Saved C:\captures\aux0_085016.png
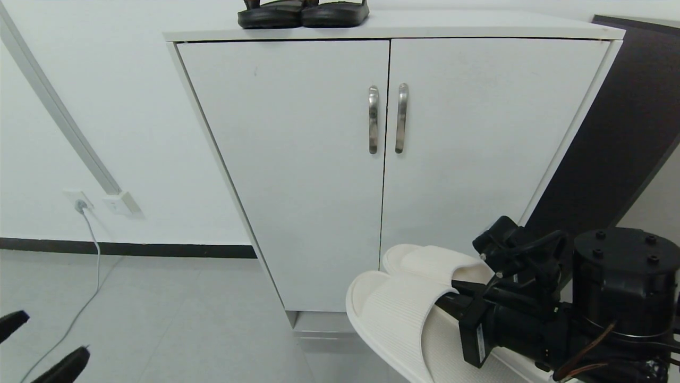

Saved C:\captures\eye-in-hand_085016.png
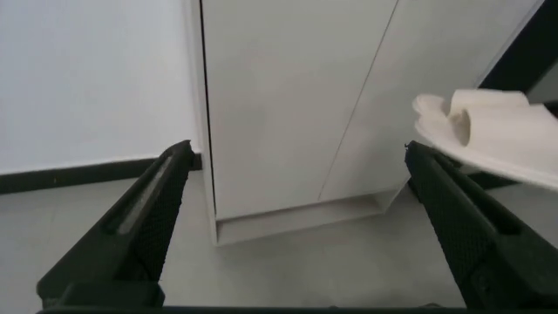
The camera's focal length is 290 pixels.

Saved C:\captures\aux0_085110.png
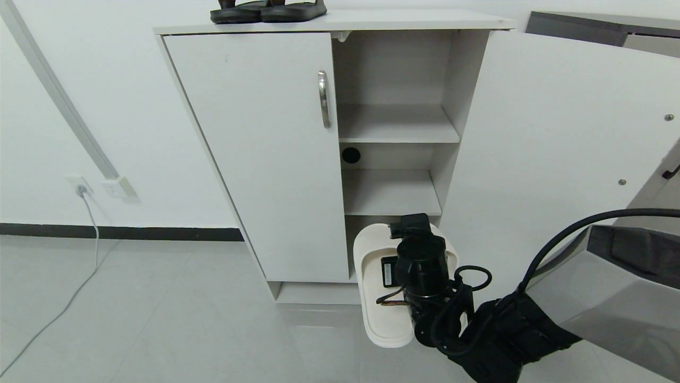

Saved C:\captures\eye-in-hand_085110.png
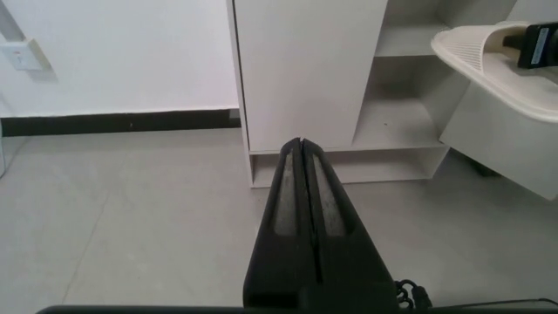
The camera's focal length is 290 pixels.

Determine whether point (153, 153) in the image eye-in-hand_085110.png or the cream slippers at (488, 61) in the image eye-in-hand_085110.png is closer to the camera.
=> The cream slippers at (488, 61) in the image eye-in-hand_085110.png
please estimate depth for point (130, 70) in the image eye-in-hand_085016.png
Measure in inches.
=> 23.0 inches
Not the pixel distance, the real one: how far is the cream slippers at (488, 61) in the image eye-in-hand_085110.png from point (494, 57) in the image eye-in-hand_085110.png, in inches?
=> 0.5 inches
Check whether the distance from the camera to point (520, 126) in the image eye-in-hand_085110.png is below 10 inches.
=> No
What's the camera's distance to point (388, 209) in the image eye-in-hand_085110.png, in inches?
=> 28.7 inches
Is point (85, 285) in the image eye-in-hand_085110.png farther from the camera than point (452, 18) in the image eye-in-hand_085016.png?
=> Yes
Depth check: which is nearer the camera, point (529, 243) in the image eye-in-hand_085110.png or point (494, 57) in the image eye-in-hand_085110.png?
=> Point (494, 57) in the image eye-in-hand_085110.png
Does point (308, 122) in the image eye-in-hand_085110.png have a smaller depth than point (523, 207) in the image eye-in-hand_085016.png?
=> Yes
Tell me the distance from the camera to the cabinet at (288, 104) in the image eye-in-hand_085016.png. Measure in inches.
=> 16.9 inches
